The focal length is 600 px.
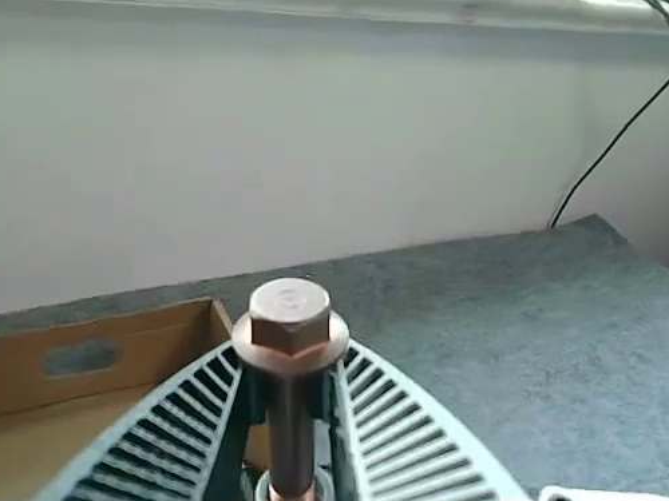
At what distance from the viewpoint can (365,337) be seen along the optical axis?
0.509m

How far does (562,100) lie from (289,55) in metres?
0.313

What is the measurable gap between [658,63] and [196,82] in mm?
502

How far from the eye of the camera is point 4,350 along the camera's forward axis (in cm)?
35.0

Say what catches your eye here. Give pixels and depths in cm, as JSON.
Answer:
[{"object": "copper bolt", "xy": [289, 396], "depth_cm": 10.6}]

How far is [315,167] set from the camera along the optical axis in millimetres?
518

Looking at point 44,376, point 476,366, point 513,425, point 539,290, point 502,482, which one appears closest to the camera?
point 502,482

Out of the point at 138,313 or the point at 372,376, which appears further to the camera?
the point at 138,313

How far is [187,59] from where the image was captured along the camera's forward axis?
0.408 m

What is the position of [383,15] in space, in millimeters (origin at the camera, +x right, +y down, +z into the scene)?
(35, -171, 443)

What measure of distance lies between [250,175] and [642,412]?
0.362 meters

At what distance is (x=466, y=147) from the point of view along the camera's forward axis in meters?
0.592

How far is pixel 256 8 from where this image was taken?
0.395 metres

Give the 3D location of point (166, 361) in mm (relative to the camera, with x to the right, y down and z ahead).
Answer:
(-117, 77, 414)

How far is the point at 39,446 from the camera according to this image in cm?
36.4

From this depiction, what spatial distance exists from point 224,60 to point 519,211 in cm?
40.3

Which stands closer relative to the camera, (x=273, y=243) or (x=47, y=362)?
(x=47, y=362)

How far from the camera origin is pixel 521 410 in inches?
18.32
